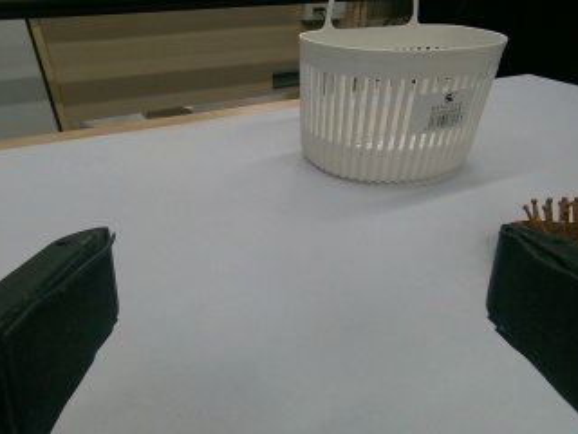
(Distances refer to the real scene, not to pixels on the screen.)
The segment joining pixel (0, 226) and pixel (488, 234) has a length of 330 mm.
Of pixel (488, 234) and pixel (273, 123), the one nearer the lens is pixel (488, 234).
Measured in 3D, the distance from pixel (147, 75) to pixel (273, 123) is 1103 mm.
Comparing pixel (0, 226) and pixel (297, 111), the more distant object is pixel (297, 111).
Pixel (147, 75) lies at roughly 1347 mm from the camera.
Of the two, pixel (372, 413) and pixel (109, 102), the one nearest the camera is pixel (372, 413).
